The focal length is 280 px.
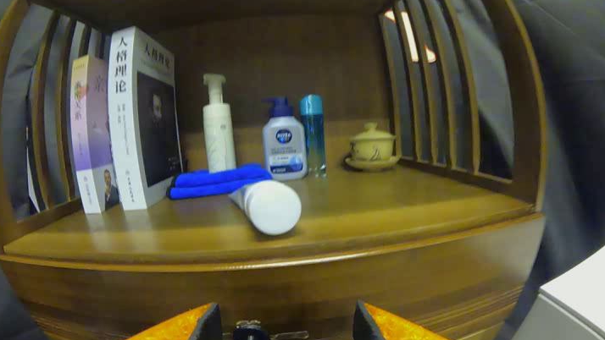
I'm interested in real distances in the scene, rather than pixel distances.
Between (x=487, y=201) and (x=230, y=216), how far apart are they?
0.24 metres

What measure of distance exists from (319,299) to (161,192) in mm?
268

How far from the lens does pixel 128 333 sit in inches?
6.07

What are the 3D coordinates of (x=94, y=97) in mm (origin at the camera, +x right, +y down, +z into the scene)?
(-263, -117, 271)

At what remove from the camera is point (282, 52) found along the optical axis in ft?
1.60

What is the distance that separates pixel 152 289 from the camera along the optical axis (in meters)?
0.15

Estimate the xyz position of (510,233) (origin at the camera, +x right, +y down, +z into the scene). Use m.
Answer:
(0.173, 0.053, 0.176)

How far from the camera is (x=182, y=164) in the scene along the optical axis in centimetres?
43.8

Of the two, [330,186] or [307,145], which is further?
[307,145]

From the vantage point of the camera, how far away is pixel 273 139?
1.268 ft

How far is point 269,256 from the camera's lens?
0.16m

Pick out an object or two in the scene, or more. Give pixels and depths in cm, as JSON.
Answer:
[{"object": "bench", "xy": [339, 219], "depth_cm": 21.1}, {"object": "white tube", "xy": [268, 204], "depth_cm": 18.5}, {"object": "closed drawer", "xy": [289, 294], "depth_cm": 16.1}]

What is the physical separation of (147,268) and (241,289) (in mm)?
67

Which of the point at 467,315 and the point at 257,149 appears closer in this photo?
the point at 467,315

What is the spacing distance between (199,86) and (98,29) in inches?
10.07

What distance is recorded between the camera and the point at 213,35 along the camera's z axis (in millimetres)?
470

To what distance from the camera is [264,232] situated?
185mm

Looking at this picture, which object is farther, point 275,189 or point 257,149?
point 257,149
